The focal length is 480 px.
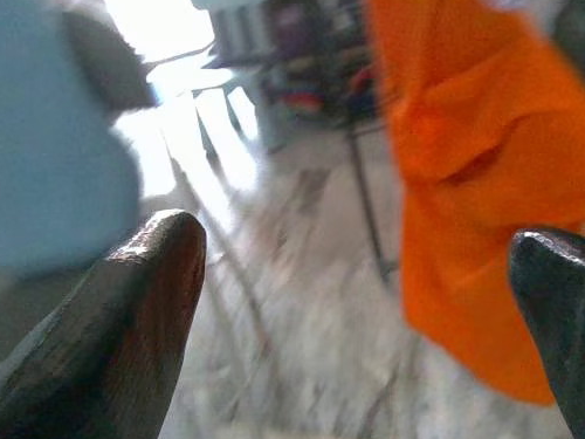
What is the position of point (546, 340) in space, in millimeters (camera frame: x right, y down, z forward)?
(46, 22, 83)

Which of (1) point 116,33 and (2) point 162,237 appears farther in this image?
(1) point 116,33

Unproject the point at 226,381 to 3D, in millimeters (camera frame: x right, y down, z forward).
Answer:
(-128, 317, 949)

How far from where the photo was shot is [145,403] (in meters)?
0.072

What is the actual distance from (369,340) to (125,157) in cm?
56.8

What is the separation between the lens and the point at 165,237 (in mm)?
84

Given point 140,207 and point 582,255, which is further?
point 140,207

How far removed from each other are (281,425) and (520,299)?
844mm

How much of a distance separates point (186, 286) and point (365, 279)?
3.285 feet

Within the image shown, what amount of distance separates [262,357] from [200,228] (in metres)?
0.918

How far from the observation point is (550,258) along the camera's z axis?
0.082 metres

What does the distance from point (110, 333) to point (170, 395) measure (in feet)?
0.087

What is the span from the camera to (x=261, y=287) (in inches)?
44.35

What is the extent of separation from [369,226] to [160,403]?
3.130 feet

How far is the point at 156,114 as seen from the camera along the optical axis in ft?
2.399

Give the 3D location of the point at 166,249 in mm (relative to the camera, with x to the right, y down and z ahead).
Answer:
(-21, 5, 81)

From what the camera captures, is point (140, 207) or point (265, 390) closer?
point (140, 207)

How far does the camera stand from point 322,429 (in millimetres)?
837

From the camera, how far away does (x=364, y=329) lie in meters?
0.964

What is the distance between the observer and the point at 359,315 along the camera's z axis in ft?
3.262

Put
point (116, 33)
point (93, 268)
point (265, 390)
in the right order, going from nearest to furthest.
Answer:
1. point (93, 268)
2. point (116, 33)
3. point (265, 390)

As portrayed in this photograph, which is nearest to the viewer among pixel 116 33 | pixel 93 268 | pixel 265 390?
pixel 93 268

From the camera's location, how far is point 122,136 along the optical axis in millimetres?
722
